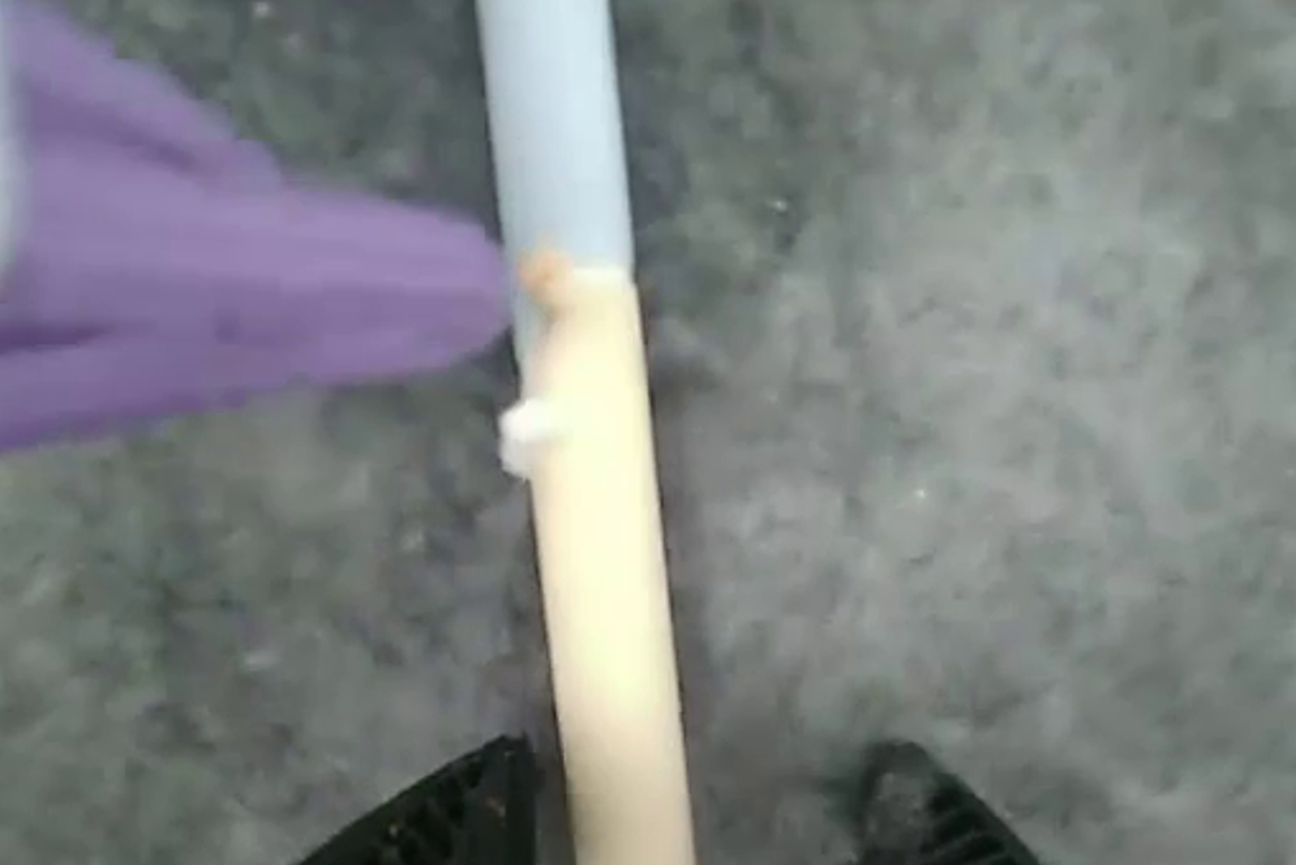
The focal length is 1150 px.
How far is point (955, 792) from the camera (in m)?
0.112
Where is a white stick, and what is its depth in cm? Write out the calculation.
Pixel: (582, 424)
Endpoints: (537, 530), (659, 518)
Size in pixels = √((659 - 537)² + (530 - 518)²) = 123 px
Actual size ≈ 1.2 cm
Depth = focal length × actual size / size in pixels = 1150 × 1.2 / 123 = 11.2 cm
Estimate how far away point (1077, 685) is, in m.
0.120
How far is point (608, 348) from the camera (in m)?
0.111
